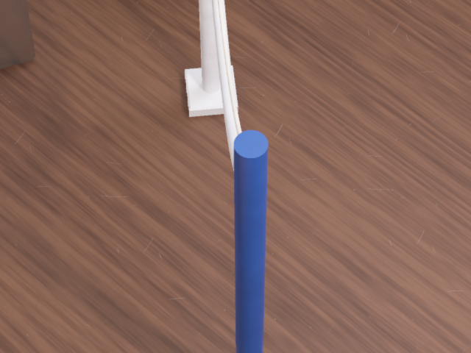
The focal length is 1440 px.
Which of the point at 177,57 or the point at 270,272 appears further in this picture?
the point at 177,57

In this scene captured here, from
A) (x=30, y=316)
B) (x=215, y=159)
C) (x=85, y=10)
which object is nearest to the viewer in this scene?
(x=30, y=316)

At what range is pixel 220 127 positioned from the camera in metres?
1.56

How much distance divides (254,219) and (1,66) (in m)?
0.62

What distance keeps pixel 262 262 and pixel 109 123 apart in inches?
18.91

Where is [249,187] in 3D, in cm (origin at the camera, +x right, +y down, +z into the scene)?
(1.0, 0.8, 103.5)

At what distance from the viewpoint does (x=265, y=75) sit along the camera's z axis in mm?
1603

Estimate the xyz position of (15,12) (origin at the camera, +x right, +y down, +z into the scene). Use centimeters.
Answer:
(-23.2, -17.4, 152.2)

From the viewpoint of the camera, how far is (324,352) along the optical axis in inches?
55.47

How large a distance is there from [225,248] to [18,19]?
333 millimetres

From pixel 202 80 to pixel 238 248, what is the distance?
481 mm

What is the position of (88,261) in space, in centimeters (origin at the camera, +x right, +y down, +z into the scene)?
(-15.0, 8.7, 146.9)

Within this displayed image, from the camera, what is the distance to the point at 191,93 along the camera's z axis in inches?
61.81

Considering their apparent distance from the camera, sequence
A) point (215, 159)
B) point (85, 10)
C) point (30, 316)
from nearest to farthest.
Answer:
1. point (30, 316)
2. point (215, 159)
3. point (85, 10)

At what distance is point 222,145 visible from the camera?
1549 mm

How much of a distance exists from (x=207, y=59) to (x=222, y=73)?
0.886 ft

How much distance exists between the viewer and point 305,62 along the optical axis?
161.3 cm

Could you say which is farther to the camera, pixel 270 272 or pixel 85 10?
pixel 85 10

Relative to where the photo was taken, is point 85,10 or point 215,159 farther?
point 85,10

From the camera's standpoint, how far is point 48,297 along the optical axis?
1.45 meters

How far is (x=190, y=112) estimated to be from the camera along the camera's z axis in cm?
156.2

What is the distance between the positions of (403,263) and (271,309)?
0.476 ft

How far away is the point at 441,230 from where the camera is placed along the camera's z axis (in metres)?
1.49
